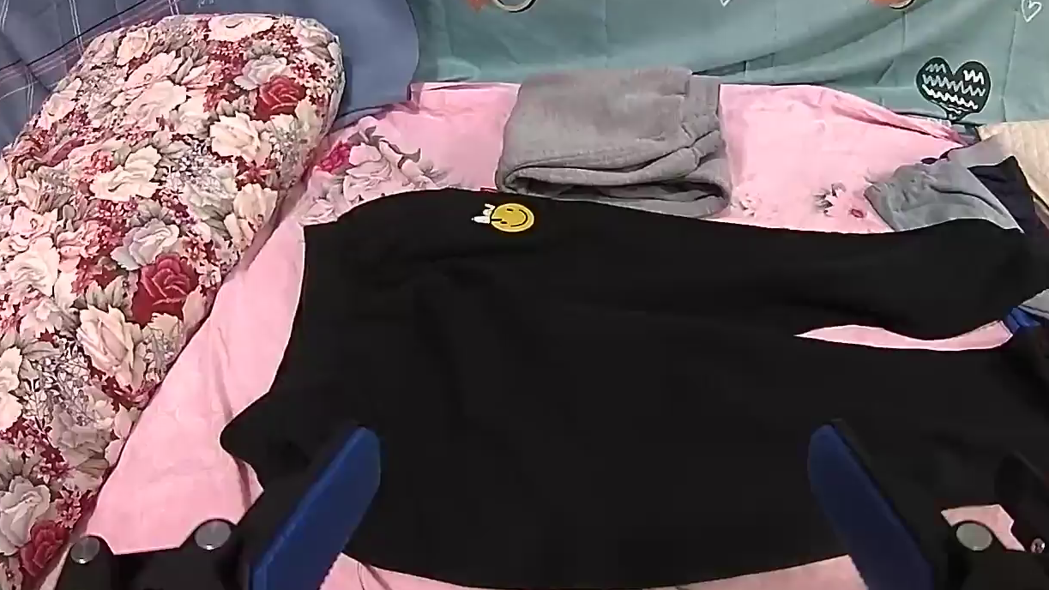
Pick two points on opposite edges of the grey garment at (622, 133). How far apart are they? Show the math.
Actual size ≈ 22.4 cm
Edge pixels: (509, 118), (724, 147)
Apparent size = √((724 − 509)² + (147 − 118)²) = 217 px
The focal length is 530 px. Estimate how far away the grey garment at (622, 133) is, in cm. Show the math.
Distance from the camera = focal length × actual size / apparent size = 530 × 22.4 / 217 = 54.7 cm
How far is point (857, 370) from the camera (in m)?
0.372
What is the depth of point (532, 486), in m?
0.299
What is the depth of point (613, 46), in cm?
70.1
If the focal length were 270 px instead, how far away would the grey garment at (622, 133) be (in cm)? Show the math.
Distance from the camera = focal length × actual size / apparent size = 270 × 22.4 / 217 = 27.9 cm
